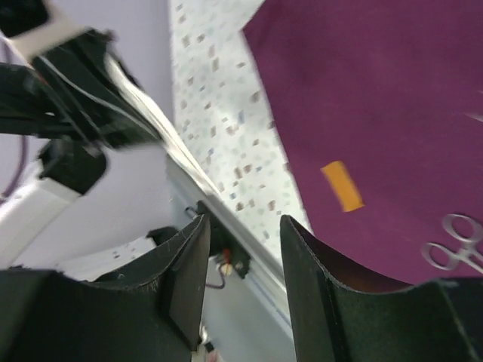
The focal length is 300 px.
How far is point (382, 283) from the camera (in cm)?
6.8
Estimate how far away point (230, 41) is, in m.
0.433
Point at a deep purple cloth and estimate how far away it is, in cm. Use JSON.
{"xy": [373, 82], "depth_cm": 26.6}
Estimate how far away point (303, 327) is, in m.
0.094
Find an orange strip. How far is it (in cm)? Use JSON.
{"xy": [343, 185], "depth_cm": 32.7}
